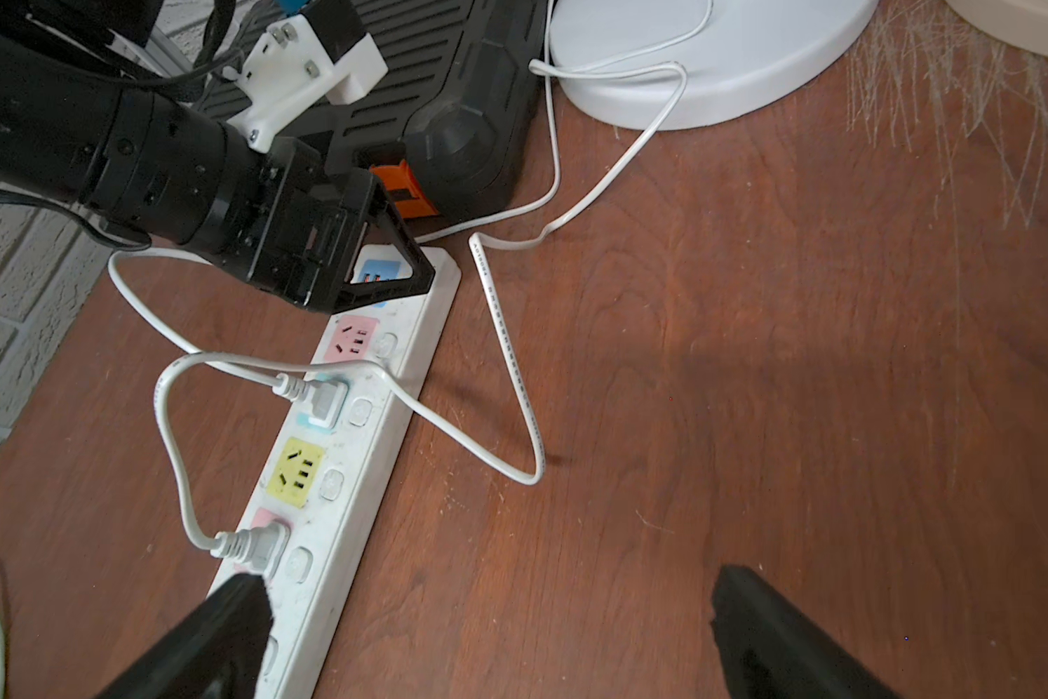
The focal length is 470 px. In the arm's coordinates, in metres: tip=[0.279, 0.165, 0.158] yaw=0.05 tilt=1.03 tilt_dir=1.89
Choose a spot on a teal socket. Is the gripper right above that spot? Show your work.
Teal socket: pixel (311, 420)
Going straight down, the gripper lands at: (632, 610)
Offset right in the image: about -0.172 m
Offset up in the image: about 0.093 m
Image right, in the arm's axes = (cos(yaw), sin(yaw)) = (cos(0.05), sin(0.05)) = (0.999, 0.050)
Image up, in the arm's axes = (-sin(yaw), cos(yaw)) = (-0.050, 0.999)
Move = offset right * image right + offset up * image up = -0.172 * (0.999, 0.050) + 0.093 * (-0.050, 0.999) = (-0.176, 0.084) m
New position = tip + move = (0.279, 0.165) + (-0.176, 0.084) = (0.103, 0.249) m
Distance to move = sqrt((-0.176)^2 + 0.084^2) = 0.195 m
Lined up (within 0.02 m)? 0.195 >= 0.02, so no
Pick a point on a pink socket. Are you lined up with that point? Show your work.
Pink socket: pixel (264, 518)
Going straight down, the gripper lands at: (632, 610)
Offset right in the image: about -0.199 m
Offset up in the image: about 0.042 m
Image right, in the arm's axes = (cos(yaw), sin(yaw)) = (cos(0.05), sin(0.05)) = (0.999, 0.050)
Image up, in the arm's axes = (-sin(yaw), cos(yaw)) = (-0.050, 0.999)
Move = offset right * image right + offset up * image up = -0.199 * (0.999, 0.050) + 0.042 * (-0.050, 0.999) = (-0.201, 0.032) m
New position = tip + move = (0.279, 0.165) + (-0.201, 0.032) = (0.078, 0.197) m
Distance to move = sqrt((-0.201)^2 + 0.032^2) = 0.204 m
Lined up (within 0.02 m)? 0.204 >= 0.02, so no
